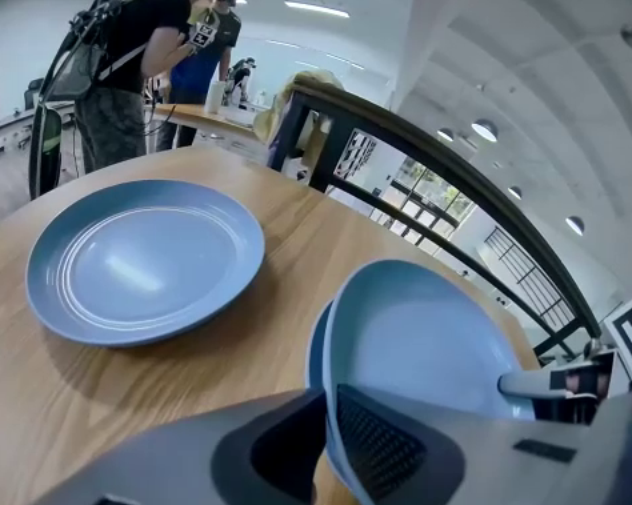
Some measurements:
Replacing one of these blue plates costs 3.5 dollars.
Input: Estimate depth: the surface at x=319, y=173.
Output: It's roughly 0.617 meters from the lens.
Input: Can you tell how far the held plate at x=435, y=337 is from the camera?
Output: That's 0.167 meters.
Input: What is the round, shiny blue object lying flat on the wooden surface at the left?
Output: A plate
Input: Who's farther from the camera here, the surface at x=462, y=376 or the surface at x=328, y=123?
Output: Looks like the surface at x=328, y=123.
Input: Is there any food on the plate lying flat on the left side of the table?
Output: No, that plate is empty.
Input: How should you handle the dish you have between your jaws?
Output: Grip the rim firmly but gently
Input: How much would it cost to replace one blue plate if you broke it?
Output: Replacing one blue plate would cost 3.5 dollars.
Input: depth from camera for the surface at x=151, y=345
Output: I'd say 0.121 meters.
